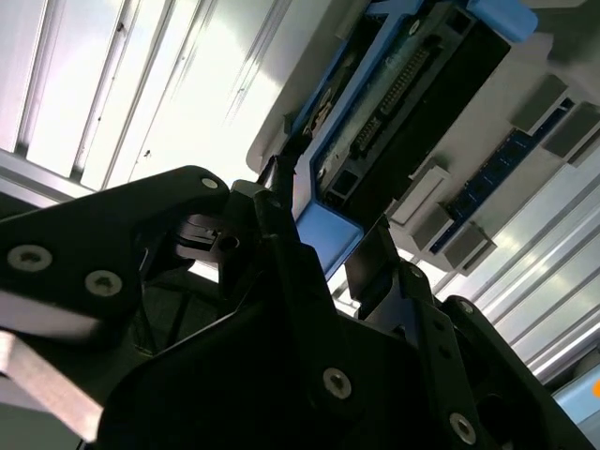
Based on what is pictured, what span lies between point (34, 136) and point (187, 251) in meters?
0.234

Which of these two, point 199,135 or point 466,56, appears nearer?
point 466,56

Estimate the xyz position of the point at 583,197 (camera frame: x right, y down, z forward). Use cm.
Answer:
(23.3, -2.1, 30.0)

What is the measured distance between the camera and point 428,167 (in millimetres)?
268

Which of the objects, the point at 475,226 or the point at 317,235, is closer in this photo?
the point at 317,235

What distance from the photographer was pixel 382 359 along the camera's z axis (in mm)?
82

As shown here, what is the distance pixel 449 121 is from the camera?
11.1 cm

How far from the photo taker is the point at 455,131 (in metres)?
0.261

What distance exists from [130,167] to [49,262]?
0.236 m

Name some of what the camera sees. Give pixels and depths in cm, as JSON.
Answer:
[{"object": "disk", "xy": [402, 84], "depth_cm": 10.8}]

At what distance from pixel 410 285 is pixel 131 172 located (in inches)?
9.39

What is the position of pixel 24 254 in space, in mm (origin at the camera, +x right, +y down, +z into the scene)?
(-46, 5, 61)

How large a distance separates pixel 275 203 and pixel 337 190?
22mm

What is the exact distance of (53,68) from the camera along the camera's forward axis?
24.0 cm

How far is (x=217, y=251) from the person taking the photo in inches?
4.17

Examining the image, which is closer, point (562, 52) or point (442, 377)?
point (442, 377)

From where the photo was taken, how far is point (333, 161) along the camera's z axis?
0.125m

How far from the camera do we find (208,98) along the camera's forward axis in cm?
25.4
